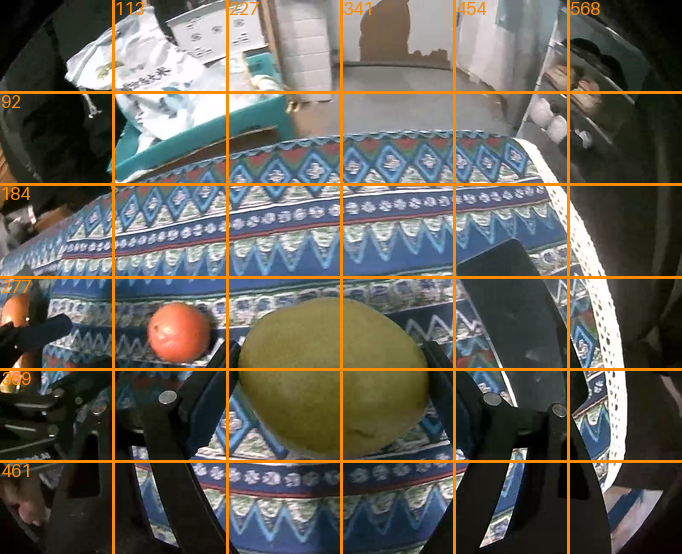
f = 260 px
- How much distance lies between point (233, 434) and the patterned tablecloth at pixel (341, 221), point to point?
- Roughly 18.8 cm
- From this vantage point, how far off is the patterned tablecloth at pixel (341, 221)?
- Roughly 21.7 cm
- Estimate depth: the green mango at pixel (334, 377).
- Roughly 8.4 cm
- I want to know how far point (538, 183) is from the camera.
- Roughly 19.5 cm
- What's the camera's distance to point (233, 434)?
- Roughly 15.3 cm
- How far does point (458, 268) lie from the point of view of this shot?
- Roughly 18.6 cm
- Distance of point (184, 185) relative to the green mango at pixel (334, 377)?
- Roughly 24.8 cm
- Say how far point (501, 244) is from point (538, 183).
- Roughly 9.9 cm
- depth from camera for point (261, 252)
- Roughly 21.3 cm
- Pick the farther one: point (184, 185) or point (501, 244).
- Point (184, 185)
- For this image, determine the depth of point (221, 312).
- Roughly 19.6 cm
